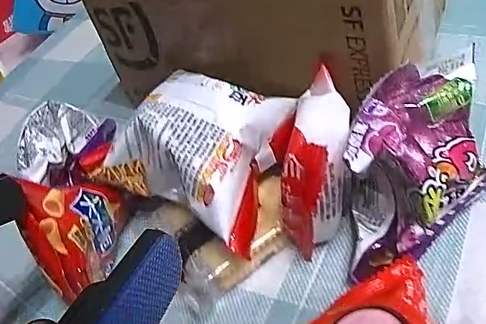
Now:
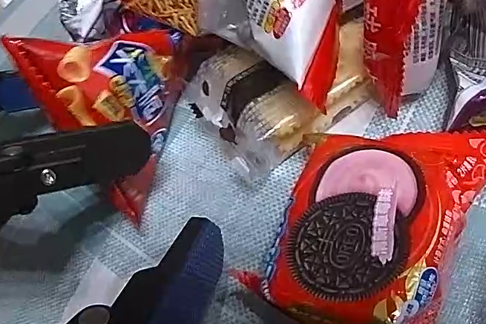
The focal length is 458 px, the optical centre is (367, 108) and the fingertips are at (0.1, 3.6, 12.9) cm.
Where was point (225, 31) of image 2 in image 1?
[167, 194]
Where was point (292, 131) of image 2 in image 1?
[230, 273]
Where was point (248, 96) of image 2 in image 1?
[192, 245]
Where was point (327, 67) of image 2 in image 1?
[249, 225]
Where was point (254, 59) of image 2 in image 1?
[191, 215]
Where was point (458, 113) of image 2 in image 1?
[359, 257]
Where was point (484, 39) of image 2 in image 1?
[377, 196]
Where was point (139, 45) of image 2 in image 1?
[97, 194]
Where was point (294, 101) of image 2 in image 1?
[225, 252]
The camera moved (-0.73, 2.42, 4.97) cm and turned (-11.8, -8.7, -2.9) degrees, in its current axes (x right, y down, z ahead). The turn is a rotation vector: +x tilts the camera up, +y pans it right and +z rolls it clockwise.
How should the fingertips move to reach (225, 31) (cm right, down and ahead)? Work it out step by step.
Match in image 1: (167, 194)
Lens distortion: too large to triangulate
Depth ≈ 16.6 cm
Right of the camera ≈ -5.4 cm
Down from the camera ≈ -2.9 cm
Offset = (right, down, depth) - fingertips = (-5.4, -2.9, 16.6) - (0.1, 3.6, 12.9) = (-5.5, -6.5, 3.7) cm
Is that point where the fingertips would close? no
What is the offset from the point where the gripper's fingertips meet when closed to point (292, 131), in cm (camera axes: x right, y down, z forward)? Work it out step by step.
Match in image 1: (230, 273)
Lens distortion: too large to triangulate
Depth ≈ 16.8 cm
Right of the camera = (x - centre x) · depth / focal length = (292 - 367) · 16.8 / 458 = -2.8 cm
Down from the camera = (y - centre y) · depth / focal length = (131 - 108) · 16.8 / 458 = 0.8 cm
Offset = (right, down, depth) - fingertips = (-2.8, 0.8, 16.8) - (0.1, 3.6, 12.9) = (-2.9, -2.8, 3.9) cm
Is that point where the fingertips would close? no
